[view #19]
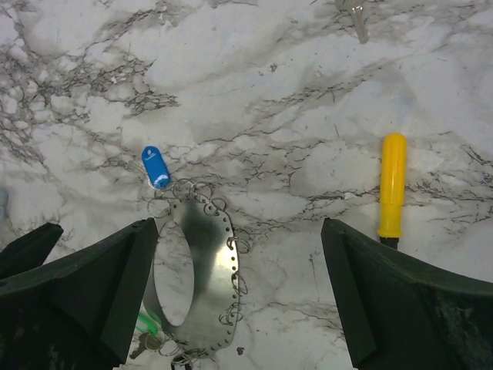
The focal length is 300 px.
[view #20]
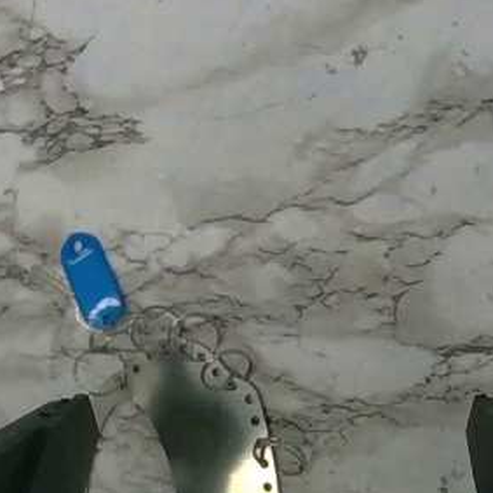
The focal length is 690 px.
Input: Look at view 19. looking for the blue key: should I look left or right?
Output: left
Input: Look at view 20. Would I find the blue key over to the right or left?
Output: left
